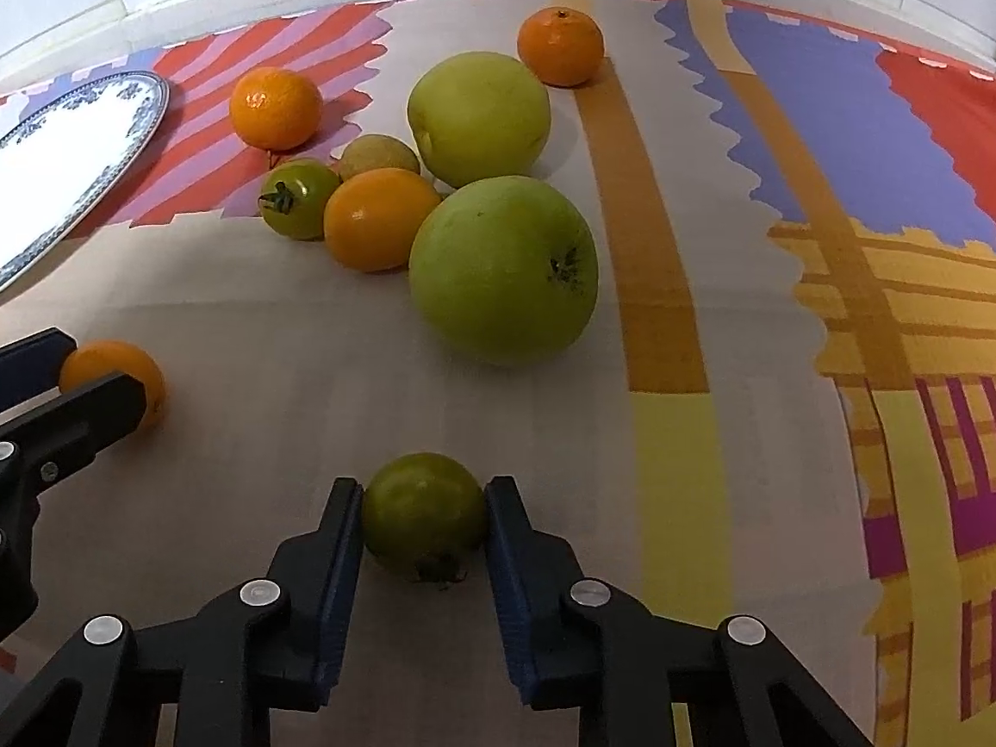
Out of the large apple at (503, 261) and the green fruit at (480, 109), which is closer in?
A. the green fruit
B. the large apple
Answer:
B
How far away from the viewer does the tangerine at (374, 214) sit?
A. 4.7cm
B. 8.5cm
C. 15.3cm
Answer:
C
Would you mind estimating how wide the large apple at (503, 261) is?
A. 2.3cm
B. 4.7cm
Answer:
B
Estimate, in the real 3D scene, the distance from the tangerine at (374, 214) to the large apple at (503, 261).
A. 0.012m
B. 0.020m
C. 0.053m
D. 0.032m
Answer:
C
